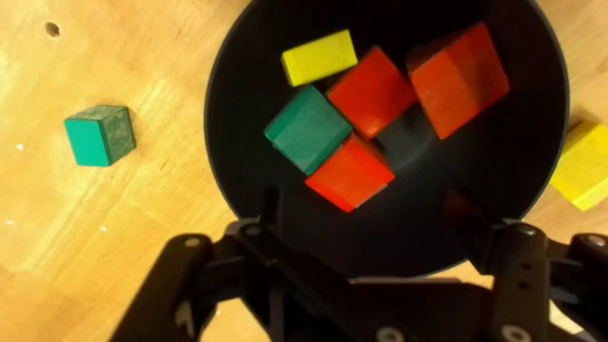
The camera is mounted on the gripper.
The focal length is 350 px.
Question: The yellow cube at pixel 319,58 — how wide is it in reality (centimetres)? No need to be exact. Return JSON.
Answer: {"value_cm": 2}

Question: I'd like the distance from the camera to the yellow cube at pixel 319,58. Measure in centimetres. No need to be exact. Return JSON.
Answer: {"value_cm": 17}

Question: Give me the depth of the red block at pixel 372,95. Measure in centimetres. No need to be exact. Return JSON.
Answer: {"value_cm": 19}

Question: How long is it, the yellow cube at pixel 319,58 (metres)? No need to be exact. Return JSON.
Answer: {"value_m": 0.03}

